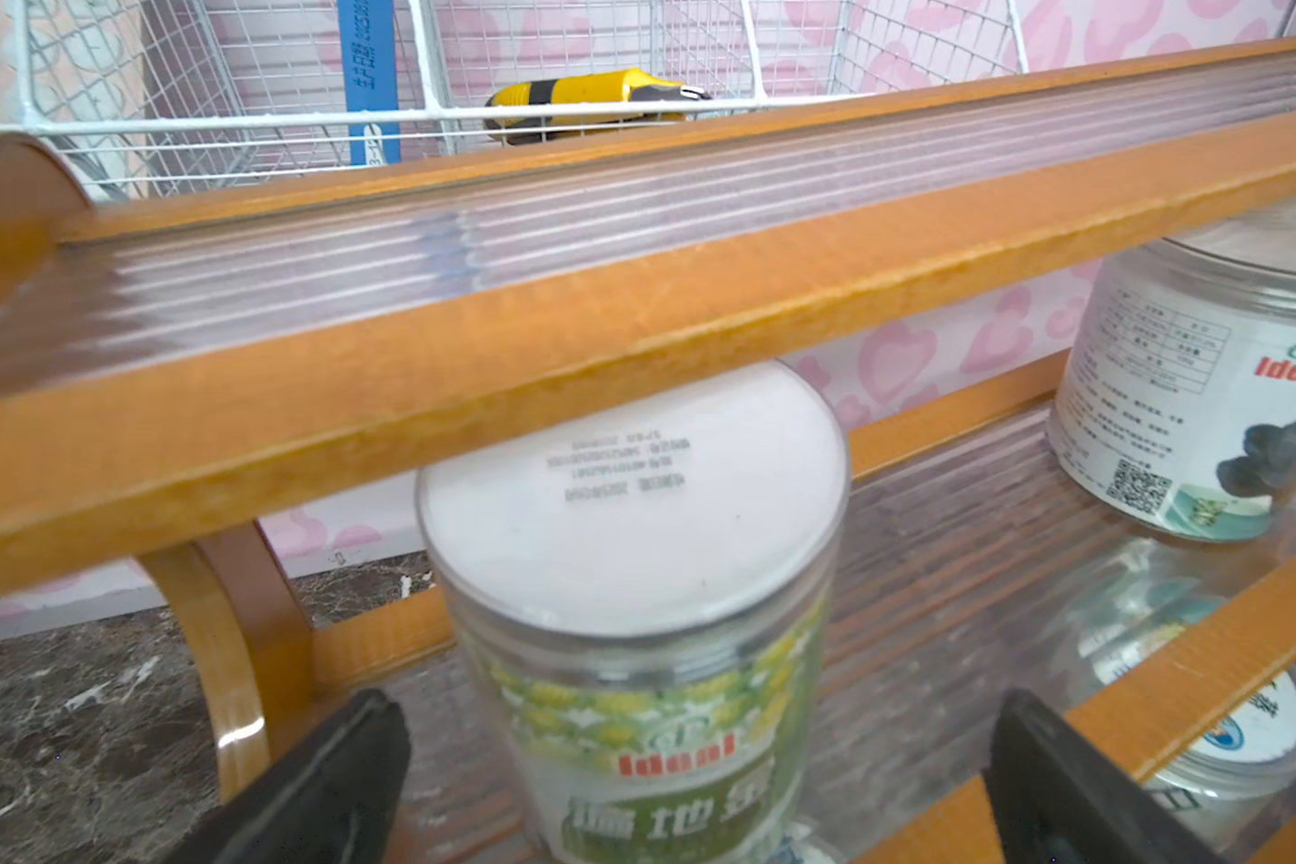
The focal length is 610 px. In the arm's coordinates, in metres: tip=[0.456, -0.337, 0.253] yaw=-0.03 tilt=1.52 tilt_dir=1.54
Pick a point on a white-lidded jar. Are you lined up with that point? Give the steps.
White-lidded jar: pixel (629, 541)
Where the gripper would land if lowered vertically: (692, 719)
Gap right in the picture ≈ -0.011 m
Gap up in the picture ≈ 0.017 m
Picture right, in the arm's axes = (cos(yaw), sin(yaw)) = (cos(-0.03), sin(-0.03)) = (1.000, -0.030)
Picture up, in the arm's axes = (-sin(yaw), cos(yaw)) = (0.030, 1.000)
Move = gap right × picture right + gap up × picture up = -0.011 × (1.000, -0.030) + 0.017 × (0.030, 1.000) = (-0.010, 0.017) m
Target = tip + move = (0.456, -0.337) + (-0.010, 0.017) = (0.446, -0.320) m
Distance to move = √((-0.010)² + 0.017²) = 0.01972 m
Lined up (within 0.02 m)? 0.01972 < 0.02, so yes
